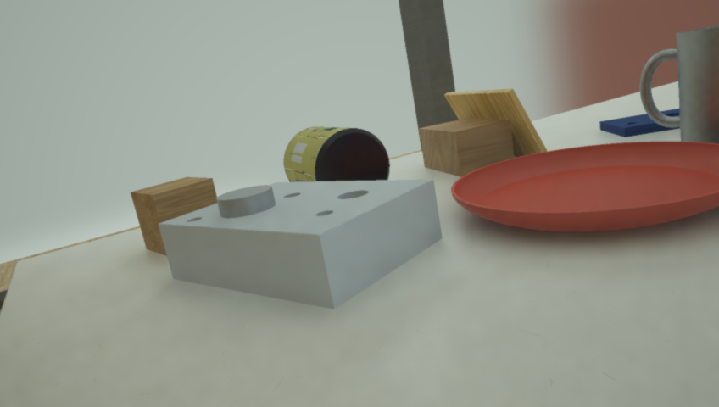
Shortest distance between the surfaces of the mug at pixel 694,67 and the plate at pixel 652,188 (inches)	1.3
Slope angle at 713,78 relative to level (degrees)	90
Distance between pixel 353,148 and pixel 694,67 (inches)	11.4
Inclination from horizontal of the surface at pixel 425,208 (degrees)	90
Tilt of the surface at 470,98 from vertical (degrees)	24
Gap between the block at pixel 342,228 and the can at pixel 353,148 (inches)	1.2
